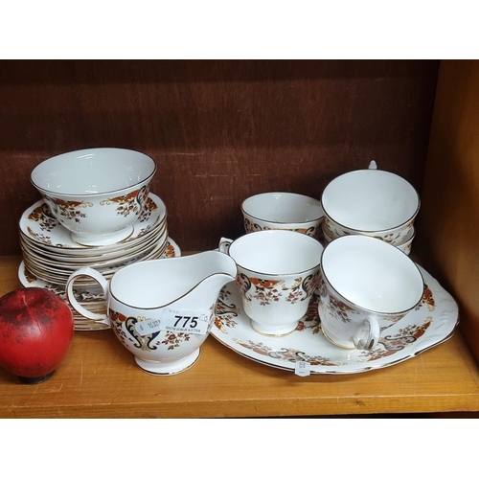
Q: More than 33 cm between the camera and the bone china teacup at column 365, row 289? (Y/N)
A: Y.
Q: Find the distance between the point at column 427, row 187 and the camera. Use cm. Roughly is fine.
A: It's 87 cm away.
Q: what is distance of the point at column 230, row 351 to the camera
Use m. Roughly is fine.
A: Close to 0.78 m.
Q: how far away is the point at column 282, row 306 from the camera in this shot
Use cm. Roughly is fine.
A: I'd say 78 cm.
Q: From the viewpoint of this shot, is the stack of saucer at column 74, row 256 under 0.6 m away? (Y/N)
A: N.
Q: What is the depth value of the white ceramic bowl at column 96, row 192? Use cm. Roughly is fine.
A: Roughly 81 cm from the viewpoint.
